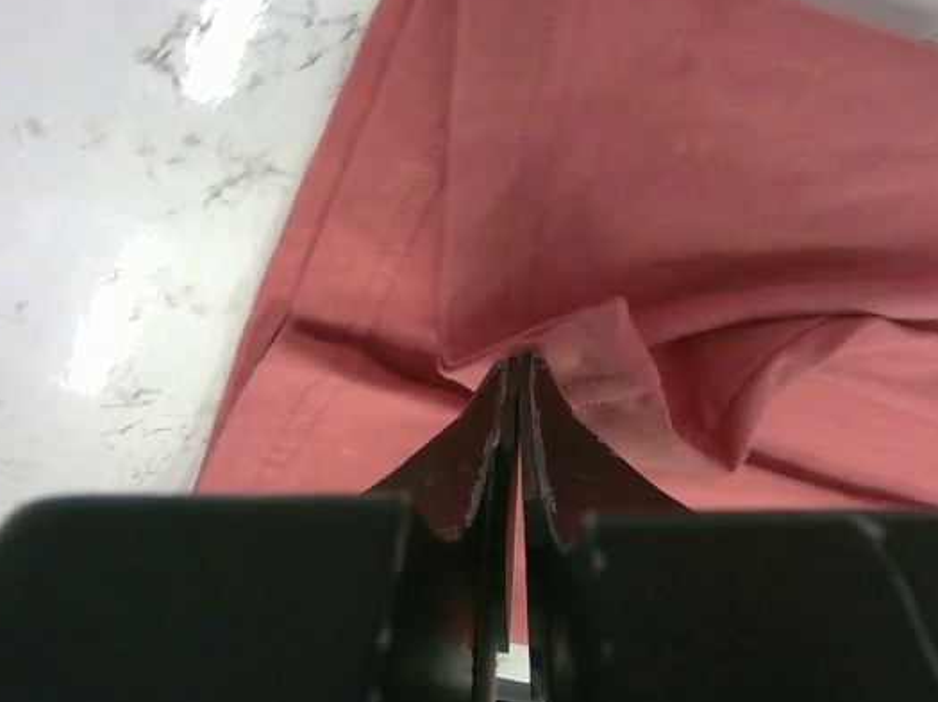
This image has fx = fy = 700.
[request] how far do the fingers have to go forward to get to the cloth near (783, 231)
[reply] 0.032 metres
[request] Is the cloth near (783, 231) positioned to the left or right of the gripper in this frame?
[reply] right
